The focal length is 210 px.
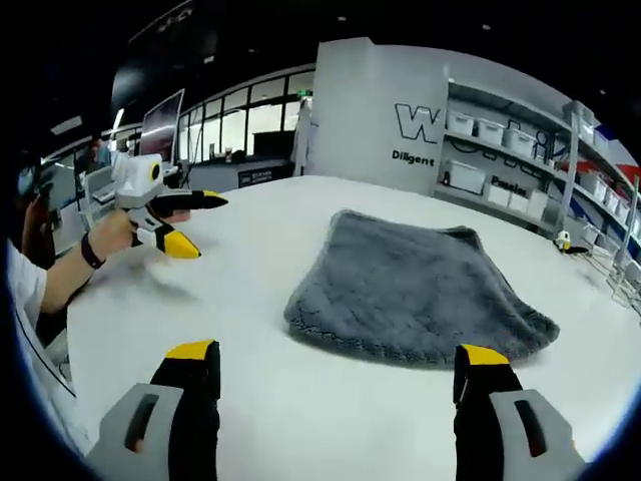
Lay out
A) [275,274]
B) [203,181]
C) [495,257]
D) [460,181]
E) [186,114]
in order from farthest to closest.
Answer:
[186,114] → [203,181] → [460,181] → [495,257] → [275,274]

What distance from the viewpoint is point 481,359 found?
67 mm

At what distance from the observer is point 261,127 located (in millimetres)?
3517

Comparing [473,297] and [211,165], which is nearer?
[473,297]

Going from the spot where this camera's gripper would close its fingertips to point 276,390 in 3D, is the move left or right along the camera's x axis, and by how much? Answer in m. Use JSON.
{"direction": "left", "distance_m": 0.057}

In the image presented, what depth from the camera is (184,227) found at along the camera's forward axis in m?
0.409

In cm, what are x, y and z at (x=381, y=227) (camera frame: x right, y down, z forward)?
(9.5, -4.5, 41.3)

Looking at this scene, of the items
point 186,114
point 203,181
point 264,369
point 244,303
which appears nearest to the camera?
point 264,369

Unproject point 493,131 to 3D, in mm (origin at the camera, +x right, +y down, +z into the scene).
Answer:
(1536, -1140, 1357)

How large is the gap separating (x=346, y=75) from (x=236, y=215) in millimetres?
2665

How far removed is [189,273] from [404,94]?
2779 millimetres

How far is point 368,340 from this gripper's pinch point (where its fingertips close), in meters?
0.065

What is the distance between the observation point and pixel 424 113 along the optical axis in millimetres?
1980

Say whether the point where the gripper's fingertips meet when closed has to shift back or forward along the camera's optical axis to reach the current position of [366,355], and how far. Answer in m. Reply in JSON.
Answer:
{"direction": "forward", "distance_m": 0.054}

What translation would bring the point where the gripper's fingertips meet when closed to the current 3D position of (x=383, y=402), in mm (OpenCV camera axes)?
(29, 68, 10)

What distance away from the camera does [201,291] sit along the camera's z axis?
9.34 inches

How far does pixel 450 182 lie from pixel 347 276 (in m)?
2.113

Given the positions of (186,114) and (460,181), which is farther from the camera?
(186,114)

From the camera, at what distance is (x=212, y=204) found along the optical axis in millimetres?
314

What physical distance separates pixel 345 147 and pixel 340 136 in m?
0.162

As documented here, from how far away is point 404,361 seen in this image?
175 mm

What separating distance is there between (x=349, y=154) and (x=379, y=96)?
34.79 inches

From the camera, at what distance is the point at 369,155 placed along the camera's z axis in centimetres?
245.6

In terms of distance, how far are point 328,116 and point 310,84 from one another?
1195 mm

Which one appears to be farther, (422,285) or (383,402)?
(422,285)

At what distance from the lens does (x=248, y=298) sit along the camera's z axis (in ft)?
0.787

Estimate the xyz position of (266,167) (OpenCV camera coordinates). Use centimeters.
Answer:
(-76.5, -95.6, 224.1)
